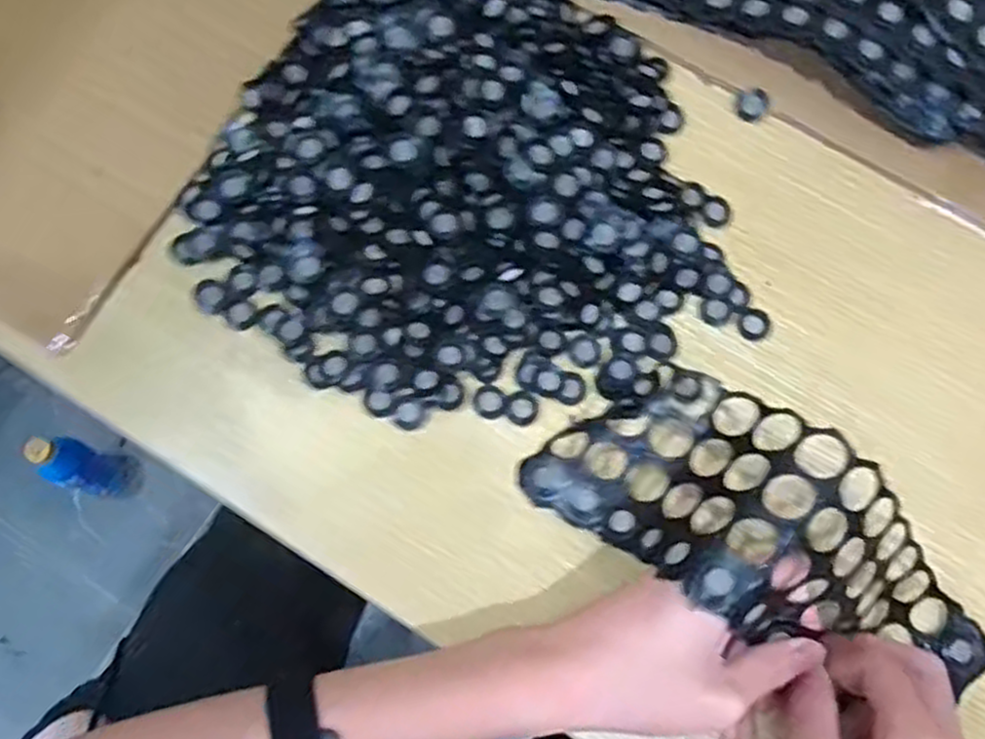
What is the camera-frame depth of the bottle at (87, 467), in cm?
102.0
